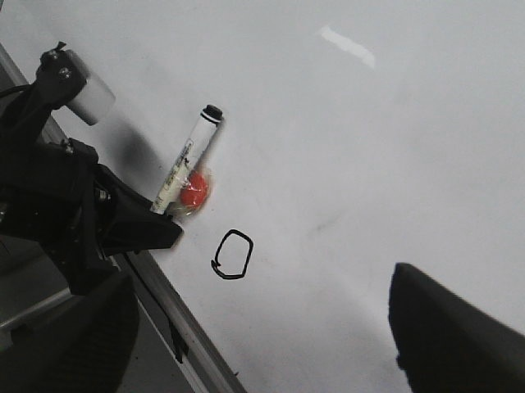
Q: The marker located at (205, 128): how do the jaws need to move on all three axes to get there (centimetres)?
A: Head 4.1 cm to the left, 0.9 cm up and 18.8 cm forward.
